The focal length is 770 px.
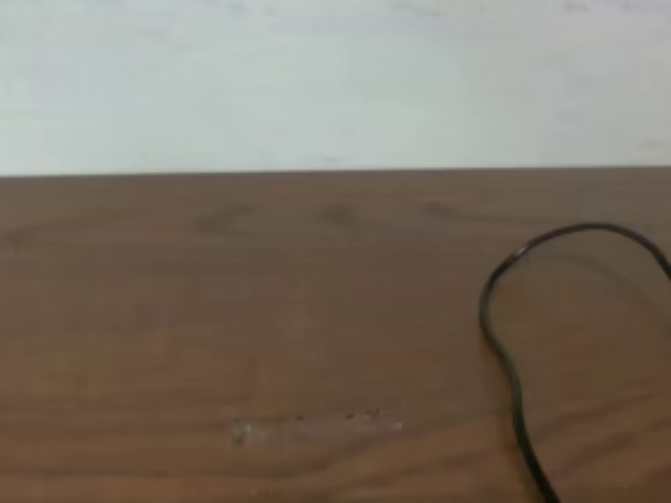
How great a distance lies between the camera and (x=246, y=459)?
1.117 feet

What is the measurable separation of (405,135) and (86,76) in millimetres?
255

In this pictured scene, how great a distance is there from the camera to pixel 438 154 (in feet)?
2.126

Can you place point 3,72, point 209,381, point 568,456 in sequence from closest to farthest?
1. point 568,456
2. point 209,381
3. point 3,72

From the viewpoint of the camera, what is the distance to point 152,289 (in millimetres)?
462

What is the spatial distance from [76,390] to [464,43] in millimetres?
400

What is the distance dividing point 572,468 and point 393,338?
0.122m

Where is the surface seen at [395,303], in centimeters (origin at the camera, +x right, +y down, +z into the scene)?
(3.5, 3.2, 46.5)

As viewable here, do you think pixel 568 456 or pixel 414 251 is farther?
pixel 414 251

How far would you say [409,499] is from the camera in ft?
1.069

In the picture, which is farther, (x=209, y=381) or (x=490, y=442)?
(x=209, y=381)

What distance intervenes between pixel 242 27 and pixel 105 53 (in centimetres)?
10.4

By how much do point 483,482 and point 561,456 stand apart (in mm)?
43

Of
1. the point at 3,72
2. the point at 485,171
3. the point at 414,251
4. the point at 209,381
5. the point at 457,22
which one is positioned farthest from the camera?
the point at 485,171

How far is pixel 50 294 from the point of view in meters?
0.450

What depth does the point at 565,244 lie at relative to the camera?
0.544 metres

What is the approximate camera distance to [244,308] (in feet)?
1.475

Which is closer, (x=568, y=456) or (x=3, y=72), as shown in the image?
(x=568, y=456)

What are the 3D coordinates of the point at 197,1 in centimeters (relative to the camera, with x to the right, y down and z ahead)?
(-10.2, -18.2, 56.1)

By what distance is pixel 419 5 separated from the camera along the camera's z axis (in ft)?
1.937

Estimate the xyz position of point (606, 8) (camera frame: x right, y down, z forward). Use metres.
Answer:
(0.207, -0.187, 0.615)

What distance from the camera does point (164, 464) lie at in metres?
0.334

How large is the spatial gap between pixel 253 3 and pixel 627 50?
29.9 cm
